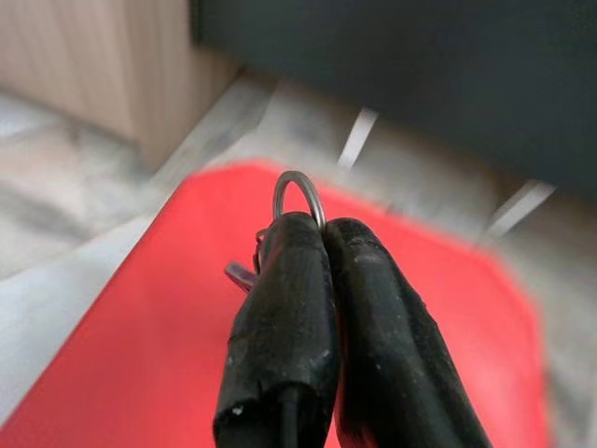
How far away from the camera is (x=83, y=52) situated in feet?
1.927

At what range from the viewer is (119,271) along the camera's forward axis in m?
0.204

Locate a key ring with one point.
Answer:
[298,190]

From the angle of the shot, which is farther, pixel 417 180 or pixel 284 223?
pixel 417 180

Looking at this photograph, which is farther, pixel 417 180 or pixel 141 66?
pixel 417 180

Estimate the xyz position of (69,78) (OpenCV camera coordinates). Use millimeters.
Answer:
(-392, -242, 652)

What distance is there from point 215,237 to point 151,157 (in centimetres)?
61.4

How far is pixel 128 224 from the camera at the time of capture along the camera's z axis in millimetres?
729

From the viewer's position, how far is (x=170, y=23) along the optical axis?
617 mm

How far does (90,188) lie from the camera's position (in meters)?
0.761

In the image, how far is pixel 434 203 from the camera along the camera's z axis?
90.8cm

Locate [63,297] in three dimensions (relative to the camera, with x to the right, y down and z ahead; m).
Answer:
(-0.384, 0.130, 0.623)

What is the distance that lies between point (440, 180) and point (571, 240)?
360 millimetres

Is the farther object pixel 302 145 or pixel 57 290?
pixel 302 145

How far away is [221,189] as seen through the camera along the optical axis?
0.789 feet

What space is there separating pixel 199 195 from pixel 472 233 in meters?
0.804

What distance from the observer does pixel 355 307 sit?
0.062 m

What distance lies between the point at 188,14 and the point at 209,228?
22.85 inches
